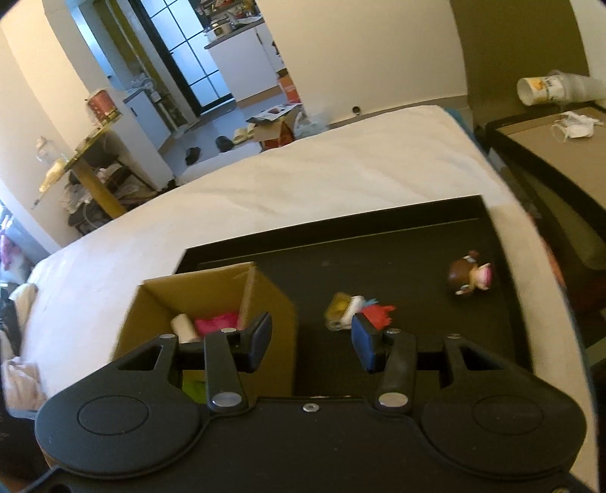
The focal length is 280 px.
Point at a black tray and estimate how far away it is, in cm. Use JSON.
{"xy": [417, 243], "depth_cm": 28.2}
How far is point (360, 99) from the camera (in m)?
1.259
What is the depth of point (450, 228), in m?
0.276
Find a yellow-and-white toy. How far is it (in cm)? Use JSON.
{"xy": [343, 311], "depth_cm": 24.2}
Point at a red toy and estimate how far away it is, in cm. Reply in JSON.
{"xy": [379, 313], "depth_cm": 22.8}
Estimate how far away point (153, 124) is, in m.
2.298
